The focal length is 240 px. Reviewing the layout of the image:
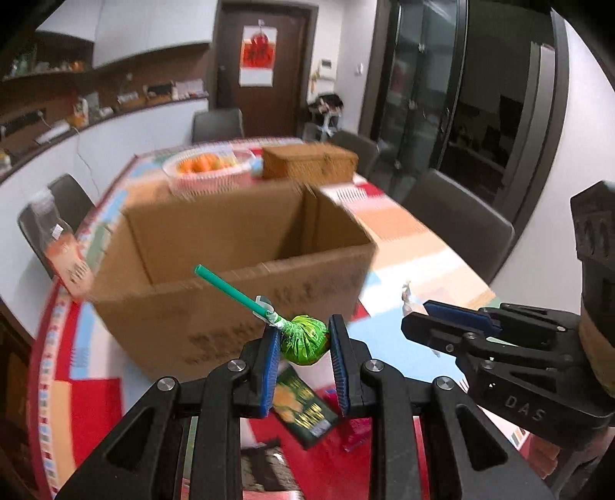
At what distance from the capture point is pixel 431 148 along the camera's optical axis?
1306mm

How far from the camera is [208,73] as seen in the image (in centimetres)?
144.8

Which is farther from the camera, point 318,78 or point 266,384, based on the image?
point 318,78

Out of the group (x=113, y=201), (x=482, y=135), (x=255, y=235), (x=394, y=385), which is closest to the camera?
(x=394, y=385)

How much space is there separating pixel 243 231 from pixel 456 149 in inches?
135.92

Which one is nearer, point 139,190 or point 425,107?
point 139,190

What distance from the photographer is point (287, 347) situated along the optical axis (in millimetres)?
111

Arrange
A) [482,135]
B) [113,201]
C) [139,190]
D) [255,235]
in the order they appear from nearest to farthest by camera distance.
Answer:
[255,235]
[113,201]
[139,190]
[482,135]

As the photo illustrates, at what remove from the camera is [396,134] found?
157.1 cm

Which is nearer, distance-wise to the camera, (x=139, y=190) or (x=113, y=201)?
(x=113, y=201)

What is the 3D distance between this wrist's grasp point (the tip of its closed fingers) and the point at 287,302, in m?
0.054

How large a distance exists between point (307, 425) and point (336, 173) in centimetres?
62.0

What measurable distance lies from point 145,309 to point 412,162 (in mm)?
1818

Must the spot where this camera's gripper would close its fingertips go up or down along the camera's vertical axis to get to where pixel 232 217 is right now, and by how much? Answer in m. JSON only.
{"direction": "up", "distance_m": 0.088}

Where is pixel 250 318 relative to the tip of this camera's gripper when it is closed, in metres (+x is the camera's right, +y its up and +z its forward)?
(-0.043, -0.010, 0.048)

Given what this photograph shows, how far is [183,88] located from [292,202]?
6.853 feet

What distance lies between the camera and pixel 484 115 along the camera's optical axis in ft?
6.630

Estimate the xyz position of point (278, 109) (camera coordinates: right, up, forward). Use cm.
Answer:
(-28.4, 161.0, 211.3)

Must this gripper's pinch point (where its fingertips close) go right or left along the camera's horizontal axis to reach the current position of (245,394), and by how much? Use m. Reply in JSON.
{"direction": "left", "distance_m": 0.019}

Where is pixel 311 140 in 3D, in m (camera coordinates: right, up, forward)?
(0.070, 1.231, 2.193)

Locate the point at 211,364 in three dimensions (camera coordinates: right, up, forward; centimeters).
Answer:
(-9.1, -10.0, 20.4)

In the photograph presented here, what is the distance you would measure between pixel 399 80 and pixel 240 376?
2053 mm

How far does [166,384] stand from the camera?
6.3 centimetres

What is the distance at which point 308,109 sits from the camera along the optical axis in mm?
2019

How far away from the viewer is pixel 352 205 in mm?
580

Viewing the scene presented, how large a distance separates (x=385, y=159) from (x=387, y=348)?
1.865 metres

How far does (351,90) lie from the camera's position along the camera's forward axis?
1.732 meters
